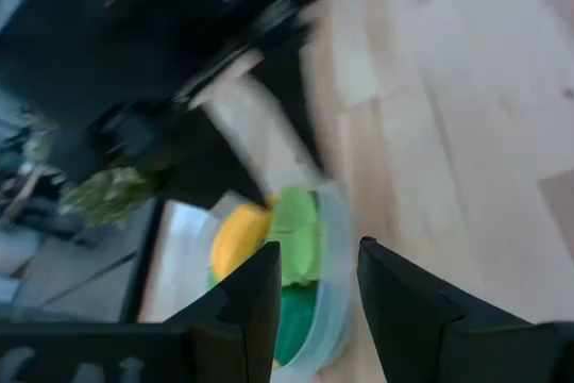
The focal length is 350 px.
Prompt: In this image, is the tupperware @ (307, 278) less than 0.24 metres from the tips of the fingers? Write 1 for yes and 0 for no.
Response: 1

